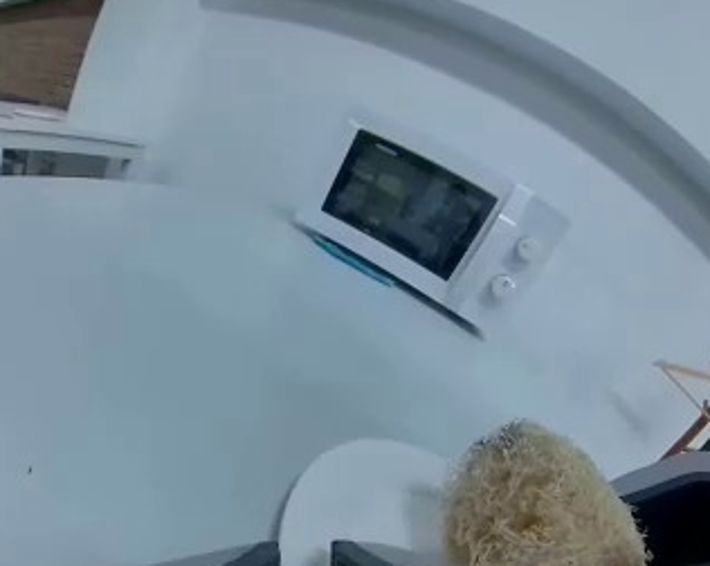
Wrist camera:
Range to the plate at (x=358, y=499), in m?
roughly 0.121 metres
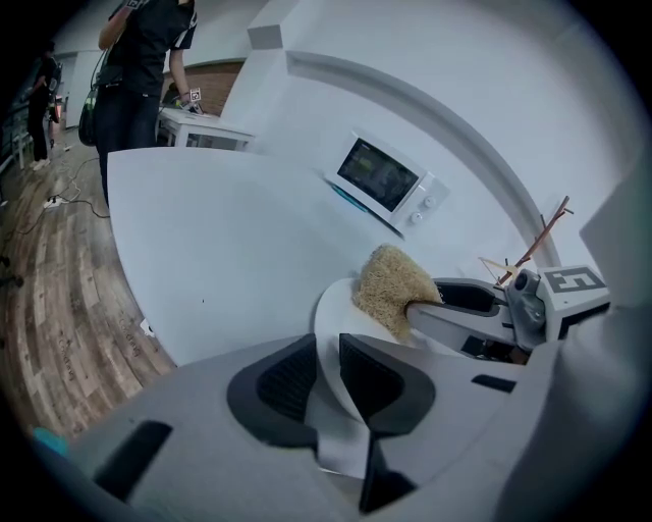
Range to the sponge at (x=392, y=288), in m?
roughly 0.140 metres
